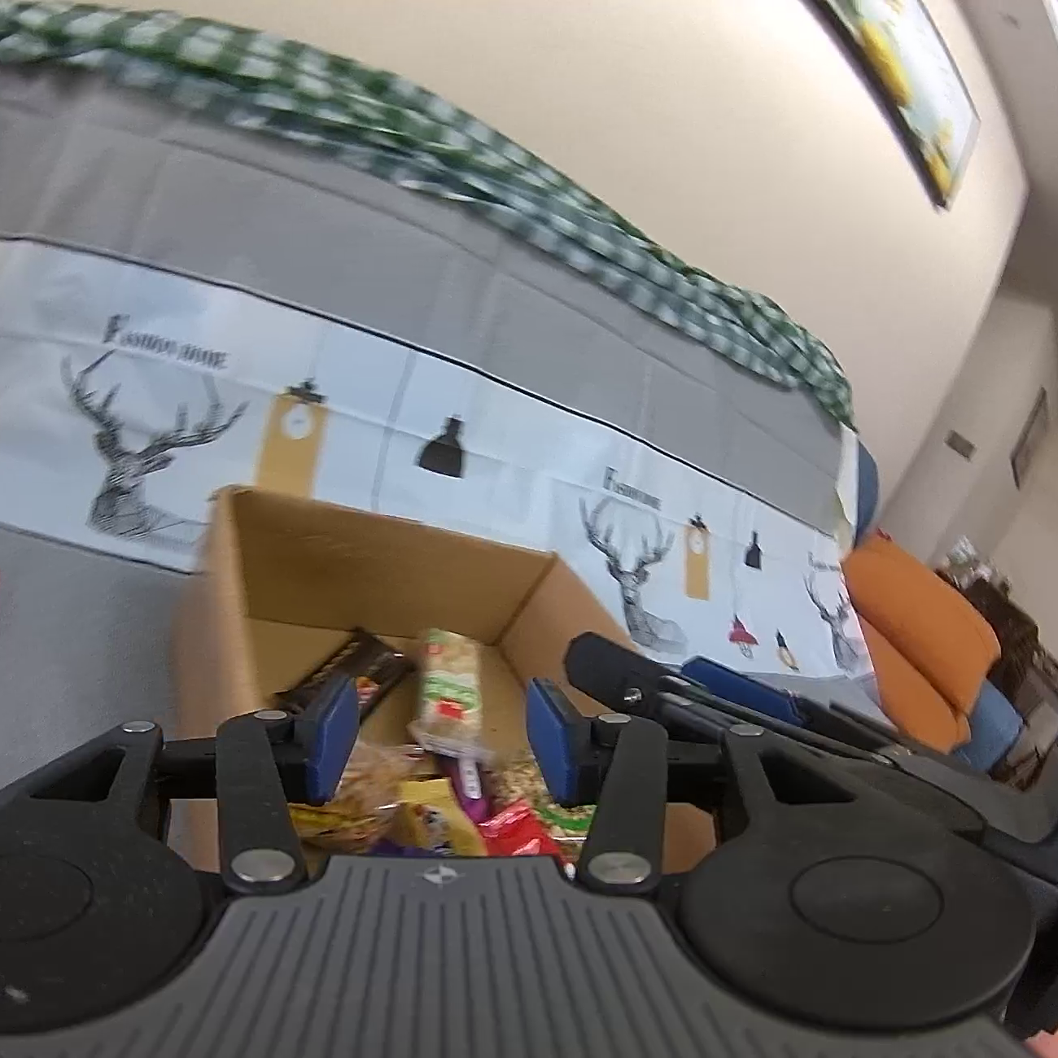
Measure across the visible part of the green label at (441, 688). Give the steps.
Physical span ≈ 3.9 cm
Edge pixels: (422, 683), (478, 698)
Span in pixels = √((478 - 422)² + (698 - 683)²) = 58 px
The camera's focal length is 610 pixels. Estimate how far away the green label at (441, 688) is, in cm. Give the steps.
Depth = focal length × physical span / span in pixels = 610 × 3.9 / 58 = 41.0 cm
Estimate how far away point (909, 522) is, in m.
2.419
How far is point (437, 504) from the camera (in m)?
0.667
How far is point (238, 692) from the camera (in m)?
0.224
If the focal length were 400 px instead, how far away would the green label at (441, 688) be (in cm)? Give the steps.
Depth = focal length × physical span / span in pixels = 400 × 3.9 / 58 = 26.9 cm
